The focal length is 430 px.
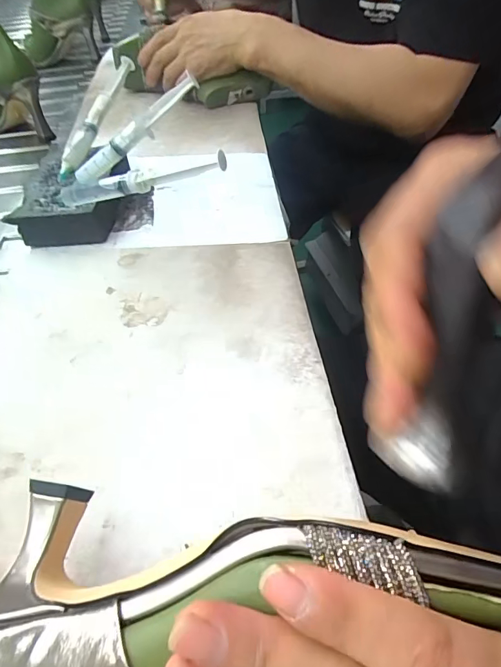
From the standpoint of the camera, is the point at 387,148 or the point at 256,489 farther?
the point at 387,148

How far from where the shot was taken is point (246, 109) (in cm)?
60.4

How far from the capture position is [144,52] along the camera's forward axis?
59.9 centimetres

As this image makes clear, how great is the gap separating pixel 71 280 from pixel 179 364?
0.143 metres

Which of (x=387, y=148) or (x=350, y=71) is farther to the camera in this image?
(x=387, y=148)

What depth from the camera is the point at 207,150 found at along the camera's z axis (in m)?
0.522

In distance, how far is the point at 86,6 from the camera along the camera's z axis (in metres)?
0.904

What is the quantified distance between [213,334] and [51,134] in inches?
22.76

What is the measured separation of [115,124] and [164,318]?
36.5 centimetres

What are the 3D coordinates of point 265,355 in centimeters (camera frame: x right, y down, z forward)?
(1.1, 1.5, 29.7)

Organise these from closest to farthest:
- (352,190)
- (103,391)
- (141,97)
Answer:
(103,391) < (141,97) < (352,190)

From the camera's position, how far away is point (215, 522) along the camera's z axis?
0.232 m

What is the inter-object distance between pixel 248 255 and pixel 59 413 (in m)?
0.197

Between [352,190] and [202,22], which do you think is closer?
[202,22]

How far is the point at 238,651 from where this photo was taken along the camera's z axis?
0.407ft

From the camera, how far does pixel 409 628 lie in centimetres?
12.4

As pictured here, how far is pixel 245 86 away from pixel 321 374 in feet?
1.555

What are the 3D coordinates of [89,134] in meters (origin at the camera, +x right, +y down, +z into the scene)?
(-0.163, -0.202, 0.434)

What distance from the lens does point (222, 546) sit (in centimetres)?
15.4

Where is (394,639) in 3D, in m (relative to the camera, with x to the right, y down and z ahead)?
(0.041, 0.087, 0.122)

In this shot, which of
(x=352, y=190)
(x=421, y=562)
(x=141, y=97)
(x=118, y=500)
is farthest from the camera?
(x=352, y=190)

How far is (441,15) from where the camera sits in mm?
510

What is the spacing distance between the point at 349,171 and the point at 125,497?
722mm
